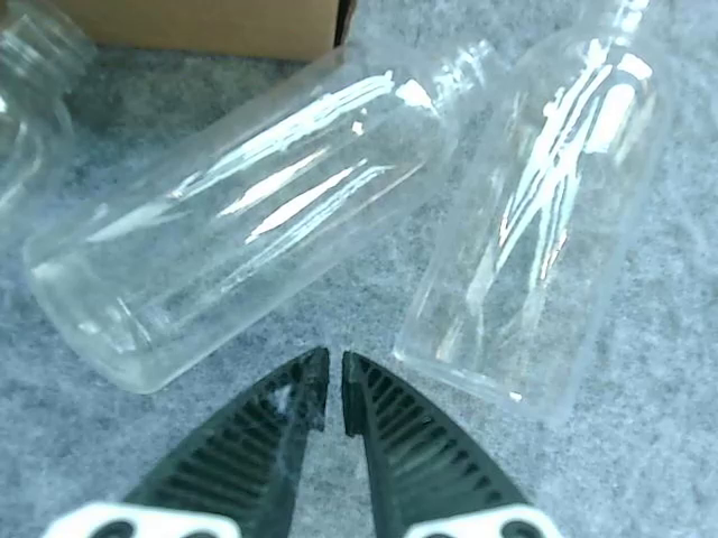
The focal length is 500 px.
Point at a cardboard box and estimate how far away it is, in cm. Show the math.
Location: (191, 22)
Edge pixels: (84, 30), (347, 30)
Span in the image = 347 − 84 = 263 px
Physical span ≈ 6.7 cm
Distance from the camera = focal length × physical span / span in the image = 500 × 6.7 / 263 = 12.7 cm
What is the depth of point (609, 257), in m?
0.147
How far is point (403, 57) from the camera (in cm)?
14.6
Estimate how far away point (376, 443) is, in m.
0.094
